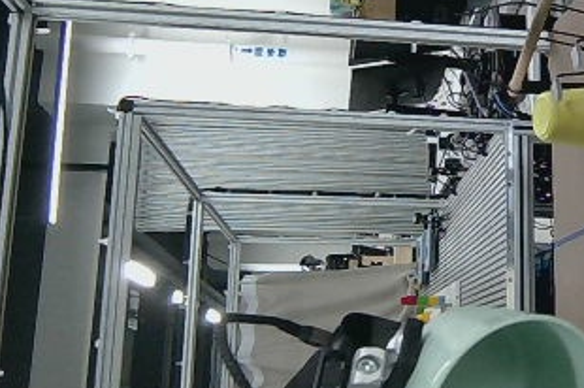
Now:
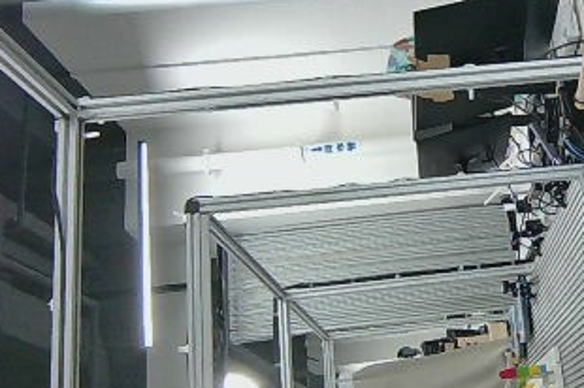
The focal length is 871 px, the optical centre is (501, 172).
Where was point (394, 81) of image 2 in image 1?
[343, 26]
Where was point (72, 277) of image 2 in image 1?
[12, 168]
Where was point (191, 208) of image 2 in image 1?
[125, 106]
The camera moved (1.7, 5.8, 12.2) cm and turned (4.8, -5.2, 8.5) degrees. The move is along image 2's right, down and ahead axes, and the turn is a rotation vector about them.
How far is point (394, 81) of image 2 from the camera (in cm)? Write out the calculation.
Same point in image 1: (343, 26)
Lens distortion: small
Corrected for the turn = (343, 26) rotated by (-4.8, 5.2, -8.5) degrees = (410, 120)
Shift in y = 120 - 81 = 39 px
Pixels from centre = 120 - 172 = -52 px
Depth = (focal length * move down - pixels from centre * move ahead) / shift = (871 * 5.8 - (-52) * 12.2) / 39 = (5051.8 - (-634.4)) / 39 = 5686.2 / 39 = 145.8 cm
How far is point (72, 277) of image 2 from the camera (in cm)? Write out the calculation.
Same point in image 1: (12, 168)
Lens distortion: small
Corrected for the turn = (12, 168) rotated by (-4.8, 5.2, -8.5) degrees = (118, 303)
Shift in x = 118 - 72 = 46 px
Pixels from centre = 118 - 501 = -383 px
Depth = (focal length * move right - pixels from centre * move ahead) / shift = (871 * 1.7 - (-383) * 12.2) / 46 = (1480.7 - (-4672.6)) / 46 = 6153.3 / 46 = 133.8 cm
